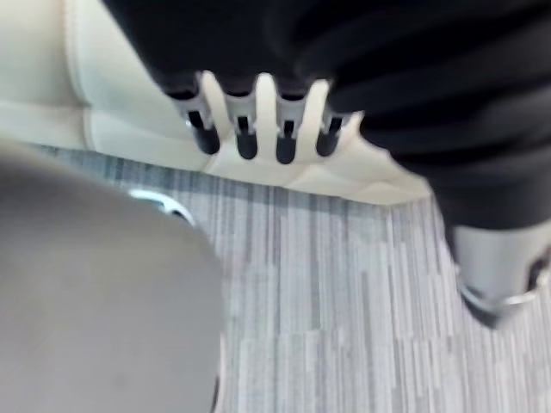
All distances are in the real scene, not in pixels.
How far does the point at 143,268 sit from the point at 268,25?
0.536 ft

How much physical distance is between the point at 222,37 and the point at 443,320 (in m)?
1.217

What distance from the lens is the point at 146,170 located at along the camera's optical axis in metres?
0.644

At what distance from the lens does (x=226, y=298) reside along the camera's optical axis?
670mm

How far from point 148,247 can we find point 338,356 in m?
0.775

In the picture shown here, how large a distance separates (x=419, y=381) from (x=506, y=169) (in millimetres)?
1098

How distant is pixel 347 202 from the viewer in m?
0.908

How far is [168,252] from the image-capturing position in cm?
19.4

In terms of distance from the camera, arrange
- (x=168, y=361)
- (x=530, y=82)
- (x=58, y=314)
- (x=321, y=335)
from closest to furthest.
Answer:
(x=530, y=82) → (x=58, y=314) → (x=168, y=361) → (x=321, y=335)

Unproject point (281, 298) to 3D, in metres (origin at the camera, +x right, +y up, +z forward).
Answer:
(-0.002, -0.236, 0.736)

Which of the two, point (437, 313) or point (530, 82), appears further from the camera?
point (437, 313)

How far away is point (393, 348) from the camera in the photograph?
2.889 ft

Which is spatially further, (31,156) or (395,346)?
(395,346)

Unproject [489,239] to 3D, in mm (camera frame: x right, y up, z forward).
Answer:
(79, -9, 101)

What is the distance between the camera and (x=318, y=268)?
2.655 feet

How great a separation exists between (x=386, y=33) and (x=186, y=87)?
100mm

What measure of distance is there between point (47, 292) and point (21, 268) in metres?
0.016

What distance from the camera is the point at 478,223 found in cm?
9.4

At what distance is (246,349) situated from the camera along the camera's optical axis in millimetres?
671

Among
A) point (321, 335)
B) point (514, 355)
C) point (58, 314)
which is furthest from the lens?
point (514, 355)

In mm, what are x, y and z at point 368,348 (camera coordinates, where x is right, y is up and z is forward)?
(278, -427, 840)

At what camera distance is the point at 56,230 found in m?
0.133

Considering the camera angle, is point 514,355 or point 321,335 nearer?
point 321,335
